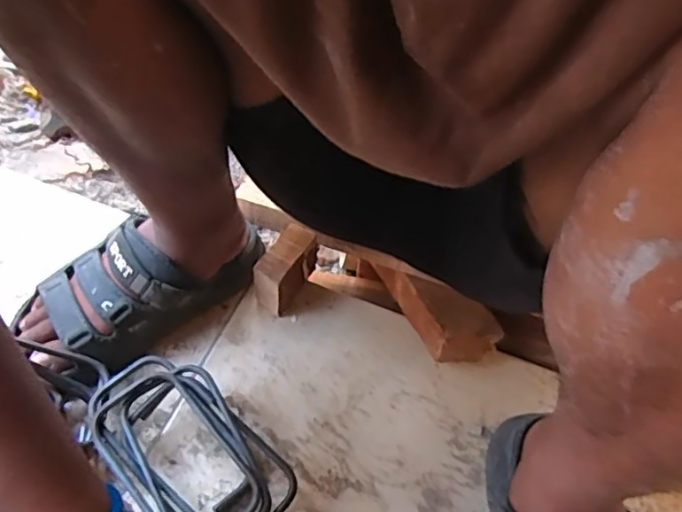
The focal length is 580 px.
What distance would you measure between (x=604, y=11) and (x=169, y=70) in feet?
0.596

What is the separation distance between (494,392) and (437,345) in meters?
0.077

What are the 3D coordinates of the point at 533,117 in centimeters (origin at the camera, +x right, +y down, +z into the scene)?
(6.5, -4.7, 21.0)

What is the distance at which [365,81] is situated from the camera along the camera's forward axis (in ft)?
0.740

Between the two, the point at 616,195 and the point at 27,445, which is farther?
the point at 27,445

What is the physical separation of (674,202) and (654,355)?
66mm

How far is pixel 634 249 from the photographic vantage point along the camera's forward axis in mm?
186

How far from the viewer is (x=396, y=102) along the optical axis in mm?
235

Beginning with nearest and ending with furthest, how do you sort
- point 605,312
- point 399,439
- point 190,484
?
1. point 605,312
2. point 190,484
3. point 399,439

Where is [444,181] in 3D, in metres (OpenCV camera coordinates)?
(0.043, -0.031, 0.259)

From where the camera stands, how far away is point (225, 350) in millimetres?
551

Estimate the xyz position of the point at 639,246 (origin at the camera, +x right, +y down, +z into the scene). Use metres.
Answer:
(0.090, -0.002, 0.184)

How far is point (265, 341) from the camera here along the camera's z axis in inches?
22.20

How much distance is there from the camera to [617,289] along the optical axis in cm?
19.9

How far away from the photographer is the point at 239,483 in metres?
0.473

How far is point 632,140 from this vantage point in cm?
18.1

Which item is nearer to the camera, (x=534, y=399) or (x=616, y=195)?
(x=616, y=195)

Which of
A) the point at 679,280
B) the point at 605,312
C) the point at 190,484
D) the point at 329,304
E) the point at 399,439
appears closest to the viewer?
the point at 679,280

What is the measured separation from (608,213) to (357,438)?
0.371 metres

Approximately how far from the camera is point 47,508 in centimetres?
27.4

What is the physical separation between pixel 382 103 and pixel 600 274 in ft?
0.331

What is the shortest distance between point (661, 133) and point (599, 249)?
0.043 meters

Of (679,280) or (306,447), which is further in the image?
(306,447)
